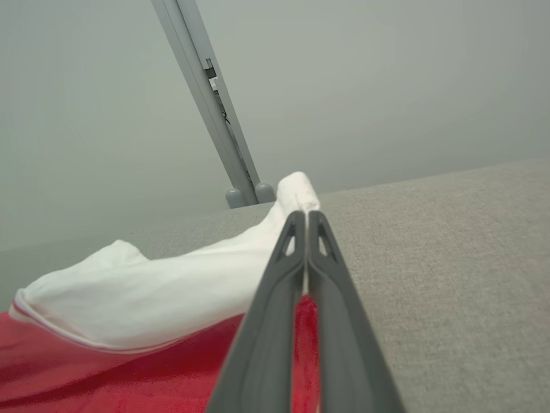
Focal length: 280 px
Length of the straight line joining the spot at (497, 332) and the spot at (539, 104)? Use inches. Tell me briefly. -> The distance from the spot at (497, 332) to the spot at (539, 104) is 20.7 inches.
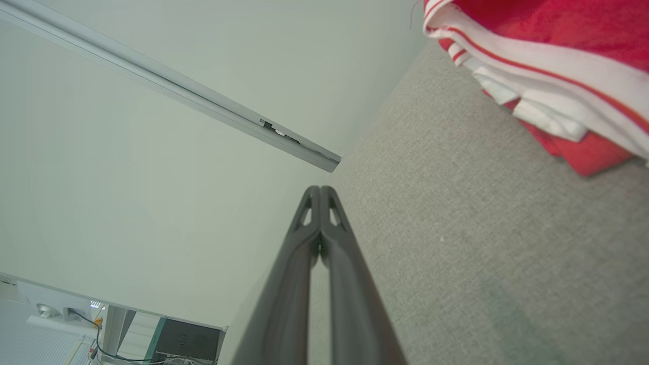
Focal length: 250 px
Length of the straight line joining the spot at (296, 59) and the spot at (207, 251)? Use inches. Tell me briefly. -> The distance from the spot at (296, 59) to the spot at (207, 251) is 28.8 inches.
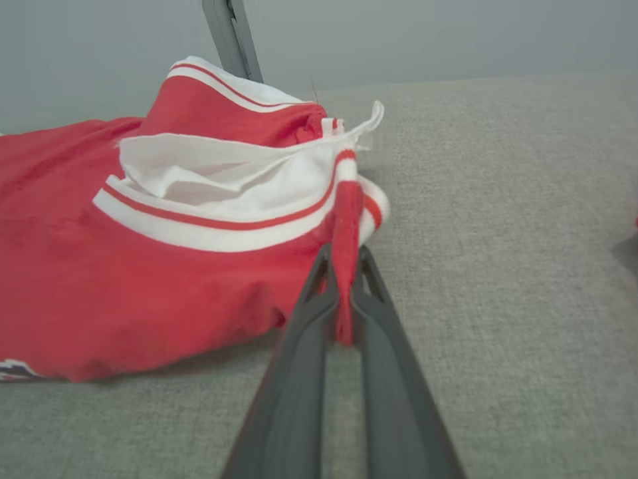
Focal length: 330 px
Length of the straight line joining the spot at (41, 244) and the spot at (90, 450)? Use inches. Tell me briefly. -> The distance from the spot at (41, 244) to the spot at (90, 450) is 4.0 inches.
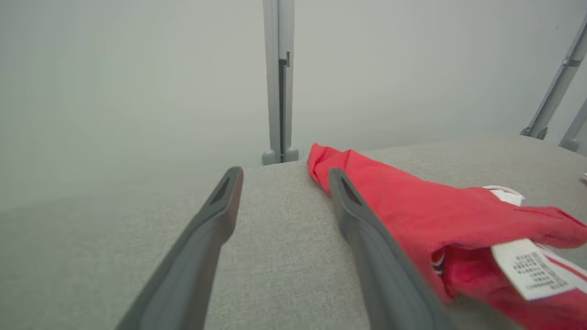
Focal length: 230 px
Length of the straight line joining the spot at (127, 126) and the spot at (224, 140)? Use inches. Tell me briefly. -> The distance from the spot at (127, 126) to the spot at (224, 140) is 9.0 inches.
